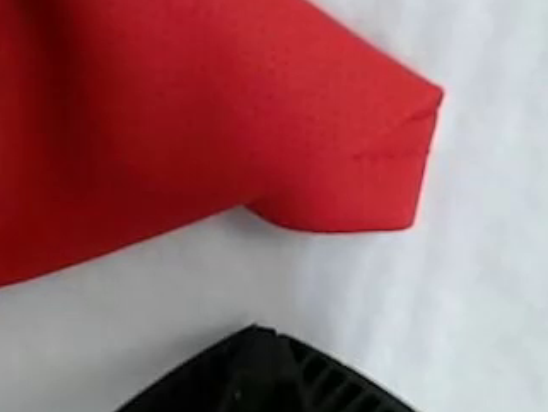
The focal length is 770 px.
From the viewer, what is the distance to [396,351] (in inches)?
4.97

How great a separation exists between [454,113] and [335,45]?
0.85 inches

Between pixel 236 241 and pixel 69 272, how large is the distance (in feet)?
0.103

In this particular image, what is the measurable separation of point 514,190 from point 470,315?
21 millimetres

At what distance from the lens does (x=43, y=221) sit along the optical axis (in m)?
0.127

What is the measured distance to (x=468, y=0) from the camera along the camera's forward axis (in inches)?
4.58

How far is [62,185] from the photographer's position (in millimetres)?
122

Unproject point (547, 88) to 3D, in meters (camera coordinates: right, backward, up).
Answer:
(0.042, -0.117, 0.018)

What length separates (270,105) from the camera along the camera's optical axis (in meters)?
0.112

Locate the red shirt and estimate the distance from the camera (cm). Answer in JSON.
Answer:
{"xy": [31, 89], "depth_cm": 11.9}

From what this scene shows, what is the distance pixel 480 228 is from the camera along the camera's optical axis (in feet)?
0.398

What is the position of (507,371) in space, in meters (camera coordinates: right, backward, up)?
(0.039, -0.124, -0.027)

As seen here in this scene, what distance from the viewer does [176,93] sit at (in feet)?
0.369

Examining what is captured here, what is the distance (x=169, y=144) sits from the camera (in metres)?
0.115

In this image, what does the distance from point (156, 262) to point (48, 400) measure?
3.2 cm
